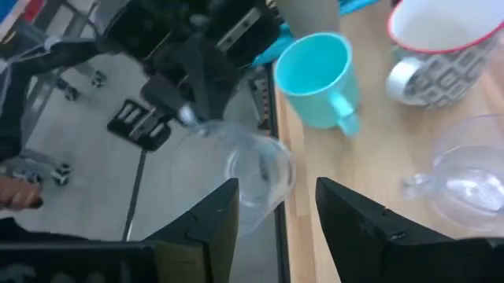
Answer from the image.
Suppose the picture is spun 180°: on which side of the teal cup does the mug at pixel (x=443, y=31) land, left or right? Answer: left
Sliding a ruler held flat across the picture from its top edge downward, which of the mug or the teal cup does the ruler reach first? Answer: the mug
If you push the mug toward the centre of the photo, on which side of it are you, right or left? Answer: right
